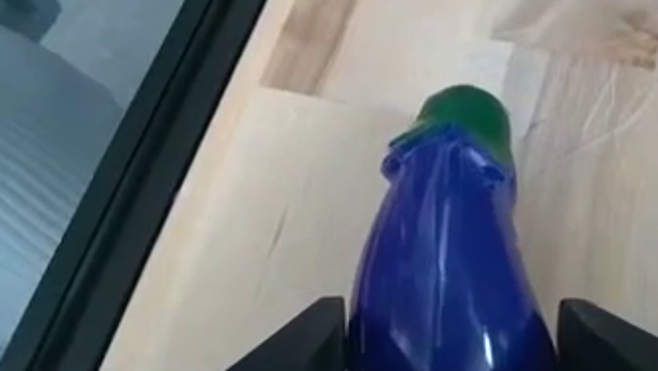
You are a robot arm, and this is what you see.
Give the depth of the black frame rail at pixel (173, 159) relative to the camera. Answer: 15.2 centimeters
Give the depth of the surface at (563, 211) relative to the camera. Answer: 13.1 centimeters
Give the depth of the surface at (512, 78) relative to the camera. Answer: 14.7 centimeters
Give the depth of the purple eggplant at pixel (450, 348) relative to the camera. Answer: 9.2 centimeters
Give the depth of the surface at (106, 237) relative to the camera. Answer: 14.5 centimeters
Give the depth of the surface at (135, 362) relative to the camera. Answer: 13.2 centimeters
